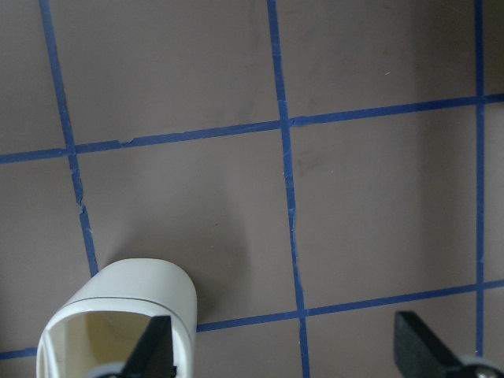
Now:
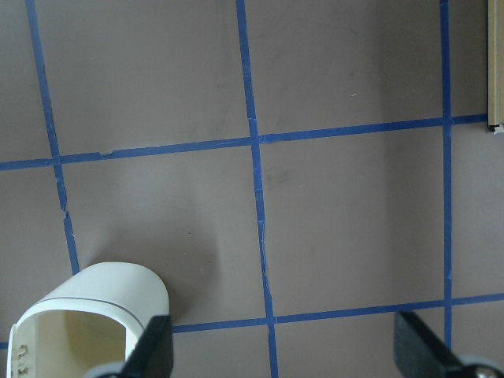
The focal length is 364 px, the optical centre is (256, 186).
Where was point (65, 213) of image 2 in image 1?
[82, 207]
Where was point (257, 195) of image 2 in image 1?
[288, 182]
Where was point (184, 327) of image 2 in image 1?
[212, 324]
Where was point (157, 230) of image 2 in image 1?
[181, 222]
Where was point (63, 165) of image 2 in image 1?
[78, 155]
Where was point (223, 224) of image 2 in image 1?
[252, 213]
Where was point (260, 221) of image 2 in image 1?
[290, 209]
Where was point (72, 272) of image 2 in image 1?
[91, 272]
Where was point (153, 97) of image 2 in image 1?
[176, 79]
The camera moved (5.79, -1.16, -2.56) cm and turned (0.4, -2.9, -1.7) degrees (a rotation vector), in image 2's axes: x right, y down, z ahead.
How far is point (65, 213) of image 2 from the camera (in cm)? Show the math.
In image 1: (82, 207)
Lens distortion: small
With the camera's turn undone = (82, 207) rotated by (-0.4, 2.9, 1.7) degrees = (103, 204)
Shift in x = 103 - 65 = 38 px
Pixels from centre = 103 - 256 = -153 px
Depth = (focal length * move right - pixels from centre * move ahead) / shift = (364 * 5.79 - (-153) * (-2.56)) / 38 = (2107.56 - 391.68) / 38 = 1715.88 / 38 = 45.2 cm
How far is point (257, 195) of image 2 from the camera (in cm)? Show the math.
In image 1: (288, 182)
Lens distortion: small
With the camera's turn undone = (288, 182) rotated by (-0.4, 2.9, 1.7) degrees = (307, 186)
Shift in x = 307 - 257 = 50 px
Pixels from centre = 307 - 256 = 51 px
Depth = (focal length * move right - pixels from centre * move ahead) / shift = (364 * 5.79 - 51 * (-2.56)) / 50 = (2107.56 - (-130.56)) / 50 = 2238.12 / 50 = 44.8 cm
